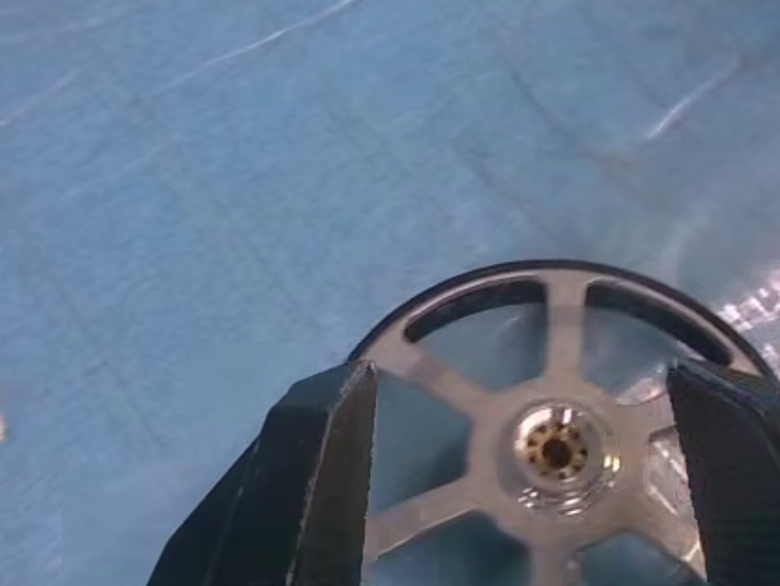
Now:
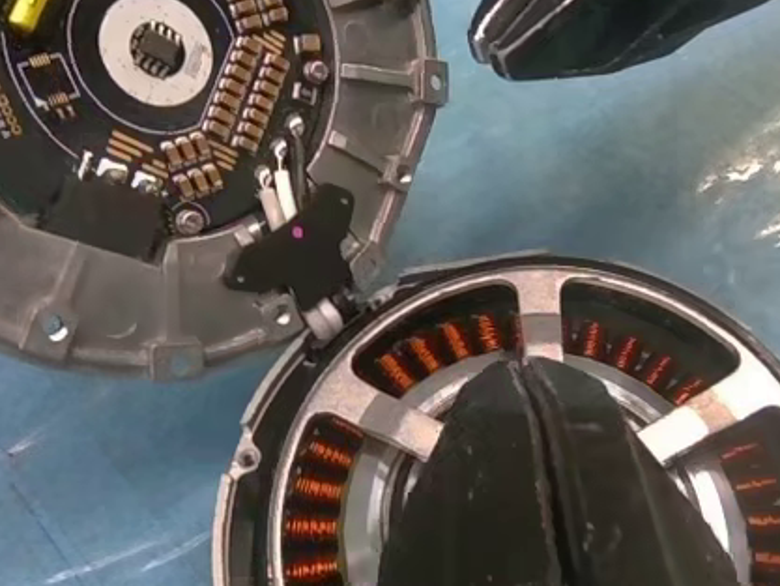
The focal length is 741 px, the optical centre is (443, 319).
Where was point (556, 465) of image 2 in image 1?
on the gripper
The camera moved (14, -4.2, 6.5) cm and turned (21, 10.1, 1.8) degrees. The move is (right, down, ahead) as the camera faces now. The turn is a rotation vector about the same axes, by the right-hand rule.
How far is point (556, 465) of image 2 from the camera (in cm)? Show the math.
Same point in image 1: it moves with the camera, so can't triangulate
Estimated depth: about 7.1 cm
